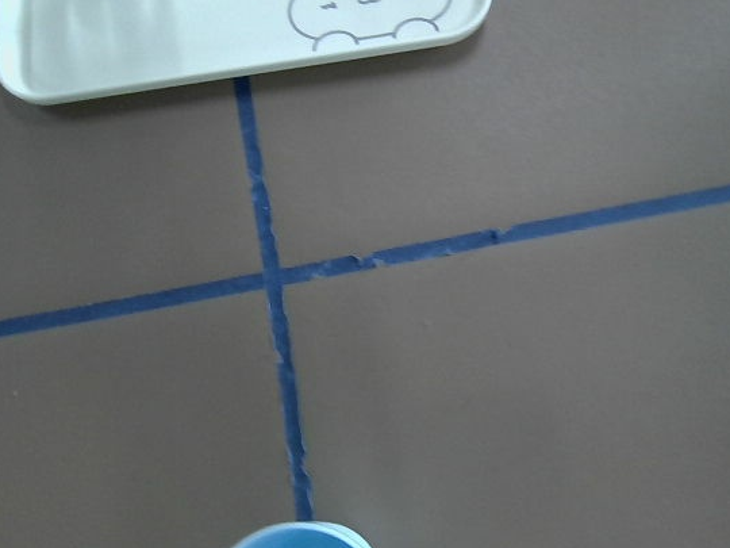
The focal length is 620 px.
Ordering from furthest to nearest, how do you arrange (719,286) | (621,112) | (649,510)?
(621,112), (719,286), (649,510)

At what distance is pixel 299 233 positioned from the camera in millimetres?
361

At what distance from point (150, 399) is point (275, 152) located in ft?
0.52

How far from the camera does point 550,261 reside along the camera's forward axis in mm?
344

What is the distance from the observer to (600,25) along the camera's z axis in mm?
378

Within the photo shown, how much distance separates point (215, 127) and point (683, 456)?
31.8cm

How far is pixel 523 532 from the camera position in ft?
1.02

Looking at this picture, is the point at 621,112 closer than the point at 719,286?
No

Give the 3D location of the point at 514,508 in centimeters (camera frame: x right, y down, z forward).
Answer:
(7.6, 11.9, 31.5)

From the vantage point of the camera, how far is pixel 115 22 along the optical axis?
1.328ft

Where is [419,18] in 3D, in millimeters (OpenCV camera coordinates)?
(34, -158, 387)

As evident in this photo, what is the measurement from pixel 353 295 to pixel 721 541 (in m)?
0.22

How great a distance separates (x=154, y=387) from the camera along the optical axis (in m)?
0.34

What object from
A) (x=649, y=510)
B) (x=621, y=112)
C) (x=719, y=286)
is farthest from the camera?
(x=621, y=112)

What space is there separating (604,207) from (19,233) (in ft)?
1.12

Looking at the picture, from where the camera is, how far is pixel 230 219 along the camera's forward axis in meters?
0.37

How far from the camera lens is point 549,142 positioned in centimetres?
36.2

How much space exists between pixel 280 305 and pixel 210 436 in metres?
0.08

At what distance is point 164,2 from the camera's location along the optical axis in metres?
0.41

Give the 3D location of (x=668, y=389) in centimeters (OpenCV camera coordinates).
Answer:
(15.9, 6.0, 32.2)

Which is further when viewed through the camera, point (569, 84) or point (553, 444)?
point (569, 84)

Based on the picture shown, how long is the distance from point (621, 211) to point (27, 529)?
36.4cm

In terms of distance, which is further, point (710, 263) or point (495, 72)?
point (495, 72)
